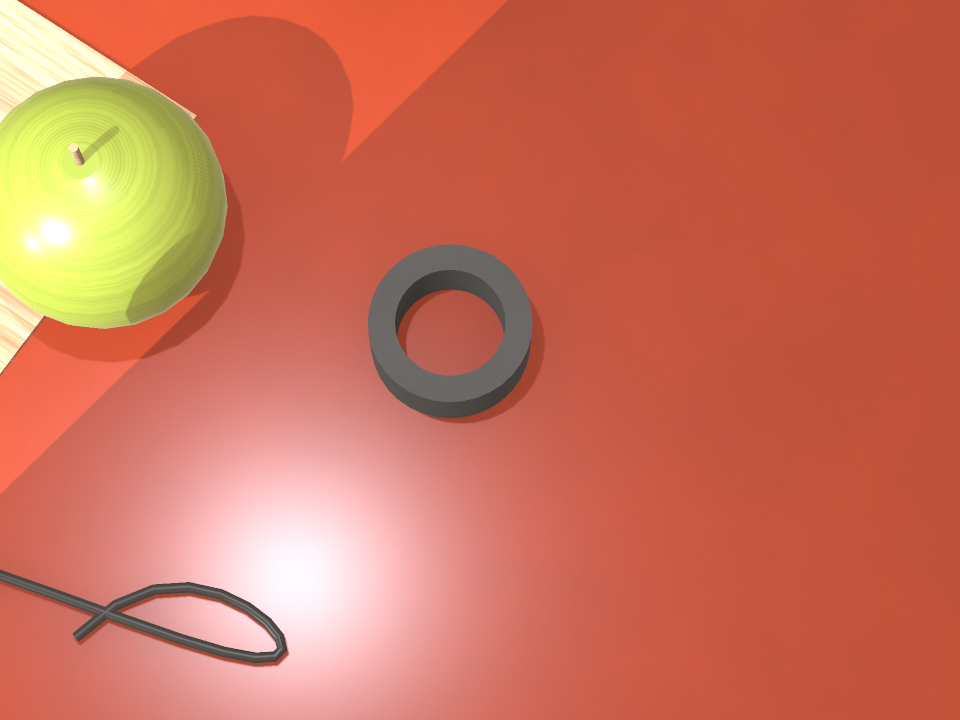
So how far away from us is the spot at 467,68 in this picture?

about 64.9 cm

what is distance between the spot at 339,142 and the spot at 402,385

about 8.7 cm

In this picture, how far from the camera is the spot at 125,119?

about 57.5 cm

I want to know how far the spot at 878,86 is from the spot at 887,489.

about 12.7 cm

